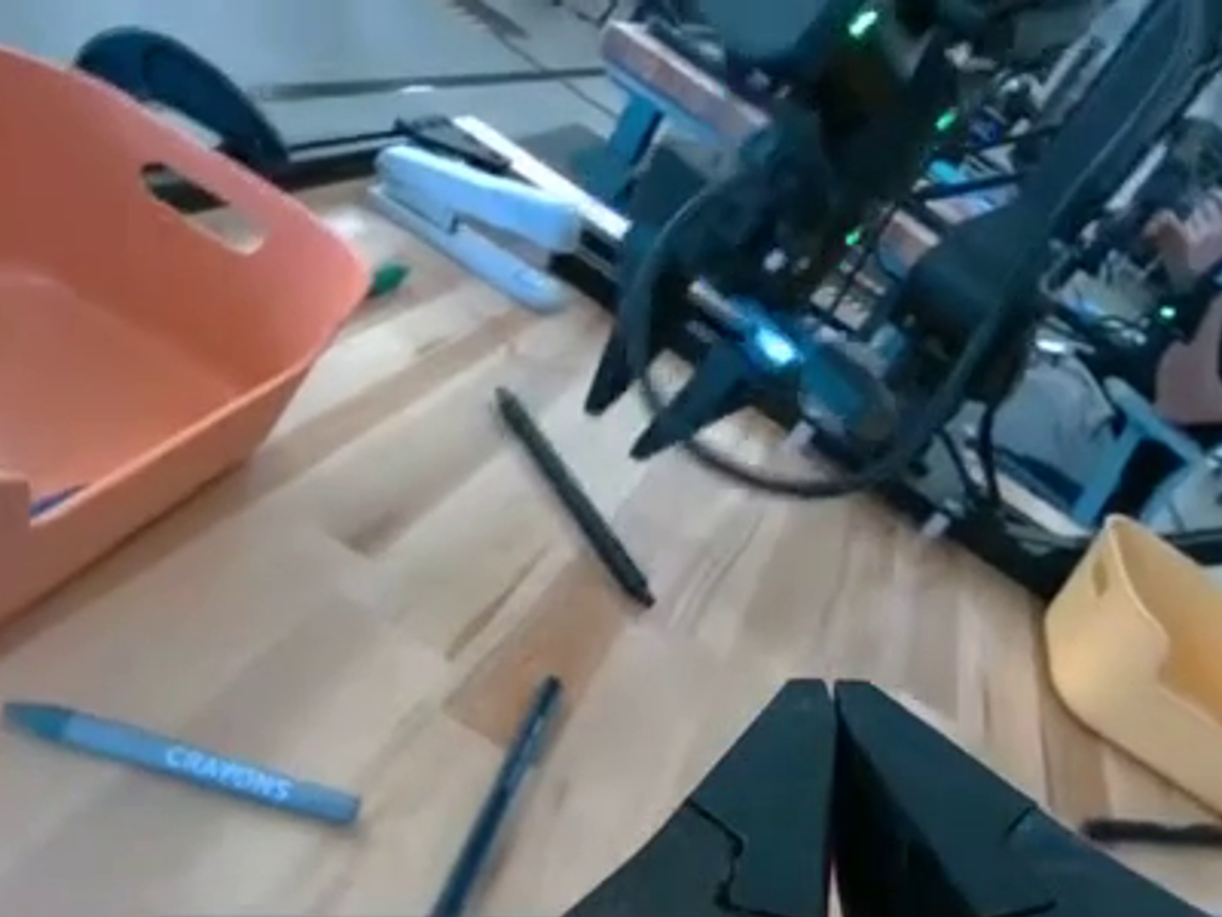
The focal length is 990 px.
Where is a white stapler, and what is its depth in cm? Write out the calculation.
Location: (447, 200)
Opposite edges: (458, 259), (494, 178)
Size in the image = sqrt((494 - 458)^2 + (259 - 178)^2) = 89 px
Actual size ≈ 5.1 cm
Depth = focal length * actual size / size in the image = 990 * 5.1 / 89 = 56.7 cm
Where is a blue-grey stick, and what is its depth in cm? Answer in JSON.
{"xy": [526, 744], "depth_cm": 32.8}
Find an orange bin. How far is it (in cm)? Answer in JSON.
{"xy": [47, 349], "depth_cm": 34.1}
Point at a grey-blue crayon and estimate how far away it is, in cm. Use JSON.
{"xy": [108, 738], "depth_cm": 25.3}
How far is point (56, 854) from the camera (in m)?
0.23
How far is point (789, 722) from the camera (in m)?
0.09
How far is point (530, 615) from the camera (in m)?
0.38
